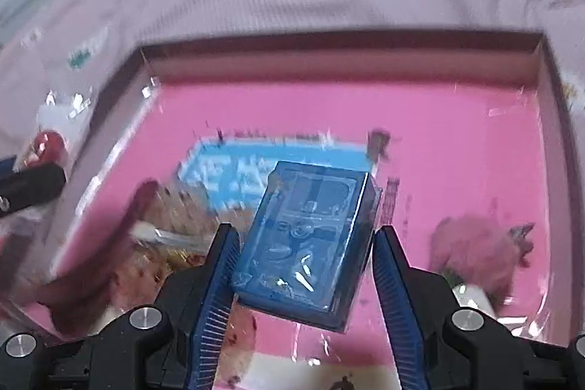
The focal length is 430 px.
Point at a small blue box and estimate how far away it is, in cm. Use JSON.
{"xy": [307, 245], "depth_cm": 10.3}
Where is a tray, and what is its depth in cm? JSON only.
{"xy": [473, 113], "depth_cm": 24.0}
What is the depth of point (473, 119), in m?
0.24
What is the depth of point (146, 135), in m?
0.30
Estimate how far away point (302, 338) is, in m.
0.18
